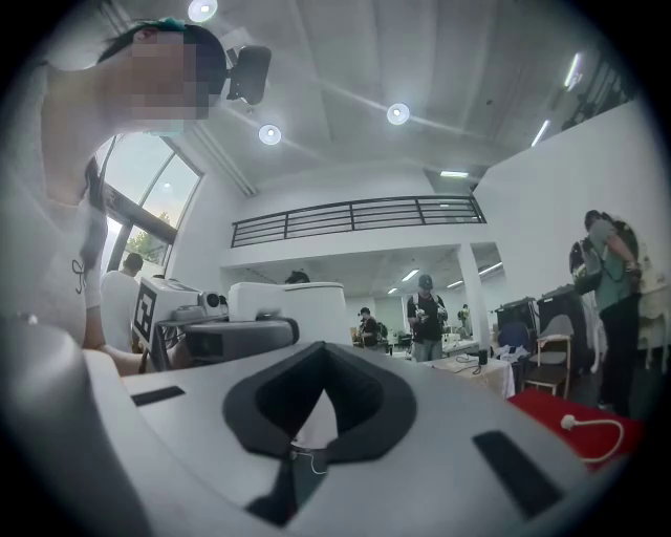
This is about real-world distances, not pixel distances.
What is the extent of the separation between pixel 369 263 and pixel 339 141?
343.5 centimetres

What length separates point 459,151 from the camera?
10.773ft

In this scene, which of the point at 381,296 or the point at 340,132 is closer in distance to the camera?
the point at 340,132

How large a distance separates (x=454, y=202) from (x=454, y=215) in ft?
1.211

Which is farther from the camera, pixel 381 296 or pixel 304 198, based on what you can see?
pixel 381 296

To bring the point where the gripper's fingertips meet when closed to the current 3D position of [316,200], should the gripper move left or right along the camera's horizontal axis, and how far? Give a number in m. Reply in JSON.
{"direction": "left", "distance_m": 0.352}

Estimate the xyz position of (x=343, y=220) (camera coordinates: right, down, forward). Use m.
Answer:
(0.247, -1.000, 3.234)

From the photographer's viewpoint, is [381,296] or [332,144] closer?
[332,144]

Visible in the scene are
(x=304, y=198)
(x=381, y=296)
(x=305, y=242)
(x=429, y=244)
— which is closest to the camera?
(x=429, y=244)

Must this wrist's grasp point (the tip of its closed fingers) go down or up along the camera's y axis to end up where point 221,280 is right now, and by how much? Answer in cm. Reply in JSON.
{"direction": "down", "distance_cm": 22.6}

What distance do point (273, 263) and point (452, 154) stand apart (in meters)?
5.629

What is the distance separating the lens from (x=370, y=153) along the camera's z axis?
349.8 cm

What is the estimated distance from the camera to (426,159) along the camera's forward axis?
335.6 cm

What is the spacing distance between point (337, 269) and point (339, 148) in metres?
3.277

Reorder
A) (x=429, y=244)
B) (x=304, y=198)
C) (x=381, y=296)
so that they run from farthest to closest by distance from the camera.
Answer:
(x=381, y=296) → (x=304, y=198) → (x=429, y=244)

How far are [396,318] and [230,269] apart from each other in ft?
18.103

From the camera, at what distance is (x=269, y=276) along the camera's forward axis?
475.8cm

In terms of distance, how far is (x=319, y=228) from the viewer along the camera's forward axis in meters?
3.286

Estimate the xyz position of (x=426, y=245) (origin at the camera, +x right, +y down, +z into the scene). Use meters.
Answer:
(1.695, -0.405, 2.583)

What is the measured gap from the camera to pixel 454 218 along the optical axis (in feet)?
9.243

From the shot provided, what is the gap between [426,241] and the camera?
2.603m

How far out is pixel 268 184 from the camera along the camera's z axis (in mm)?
4031

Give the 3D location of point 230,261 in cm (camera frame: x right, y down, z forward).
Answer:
(-235.9, -16.0, 333.4)

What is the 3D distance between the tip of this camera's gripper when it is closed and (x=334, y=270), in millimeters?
4119

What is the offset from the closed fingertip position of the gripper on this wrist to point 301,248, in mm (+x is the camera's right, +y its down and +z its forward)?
(-581, -454, 2948)

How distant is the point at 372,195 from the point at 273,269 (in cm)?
314.1

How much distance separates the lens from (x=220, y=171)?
3.136m
